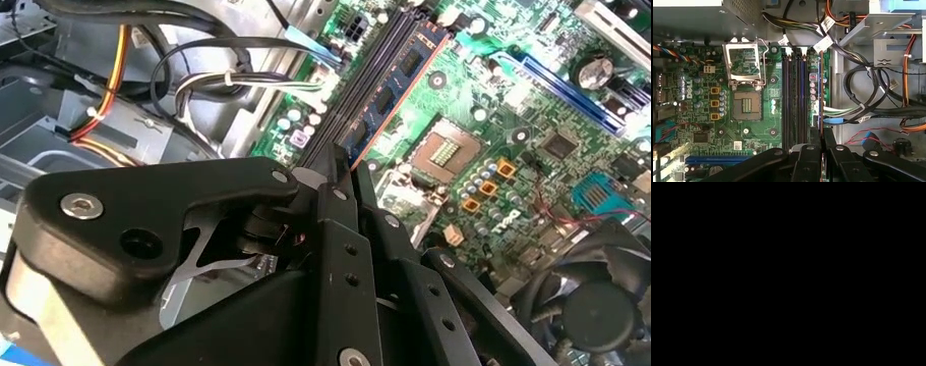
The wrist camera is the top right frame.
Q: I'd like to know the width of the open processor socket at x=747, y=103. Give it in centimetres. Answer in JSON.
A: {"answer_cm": 3.9}
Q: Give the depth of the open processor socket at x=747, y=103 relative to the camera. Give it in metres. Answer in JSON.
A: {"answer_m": 0.282}
